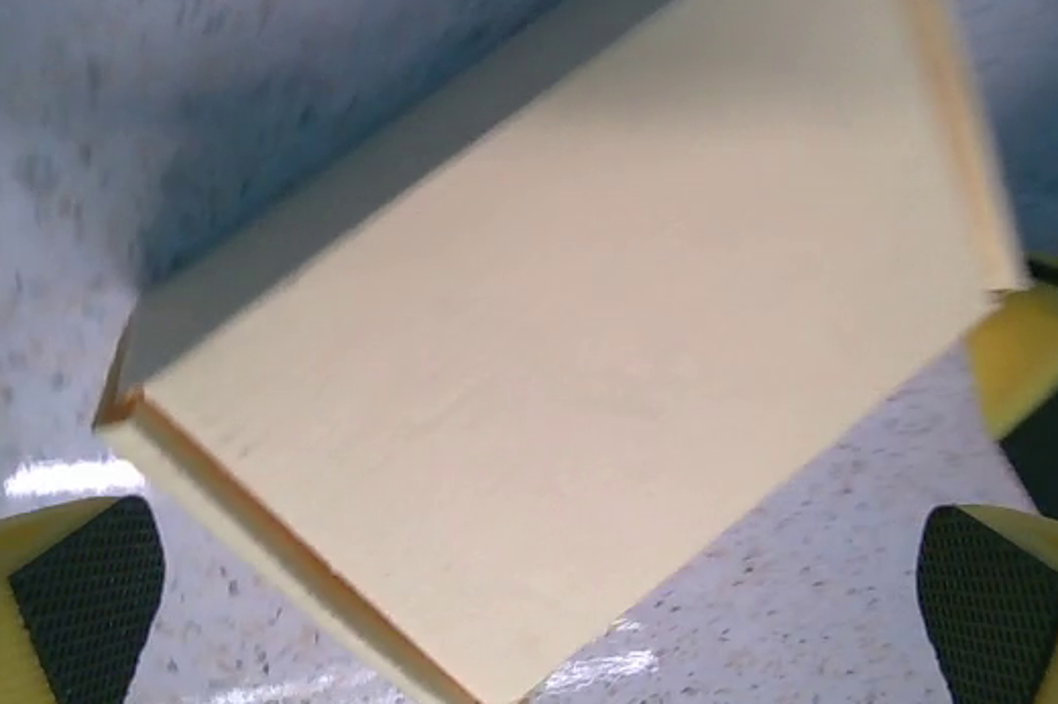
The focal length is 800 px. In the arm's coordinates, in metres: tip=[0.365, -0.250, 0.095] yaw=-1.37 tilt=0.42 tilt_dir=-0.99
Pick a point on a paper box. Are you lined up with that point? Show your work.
Paper box: at (479, 385)
Where the gripper would land: (440, 383)
Error right in the picture ~ 0.007 m
Error up in the picture ~ -0.001 m
Picture right, in the arm's axes = (cos(yaw), sin(yaw)) = (cos(-1.37), sin(-1.37)) = (0.199, -0.980)
Picture up, in the arm's axes = (-sin(yaw), cos(yaw)) = (0.980, 0.199)
Move = error right * picture right + error up * picture up = 0.007 * (0.199, -0.980) + (-0.001) * (0.980, 0.199) = (0.000, -0.007) m
New position = tip + move = (0.365, -0.250) + (0.000, -0.007) = (0.365, -0.257) m
Distance to move = sqrt(0.000**2 + (-0.007)**2) = 0.007 m
Lined up (within 0.02 m)? 0.007 < 0.02, so yes
